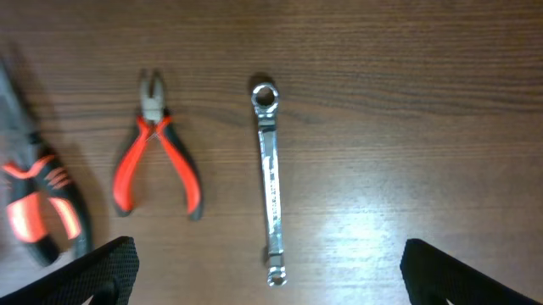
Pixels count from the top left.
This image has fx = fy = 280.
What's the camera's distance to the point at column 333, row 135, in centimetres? 20.7 centimetres
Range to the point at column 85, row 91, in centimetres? 19.7 centimetres
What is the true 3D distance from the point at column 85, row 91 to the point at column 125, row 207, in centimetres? 9.0 centimetres
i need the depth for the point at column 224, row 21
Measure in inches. 7.2 inches
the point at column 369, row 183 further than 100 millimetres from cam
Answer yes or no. yes
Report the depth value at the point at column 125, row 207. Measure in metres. 0.210 metres
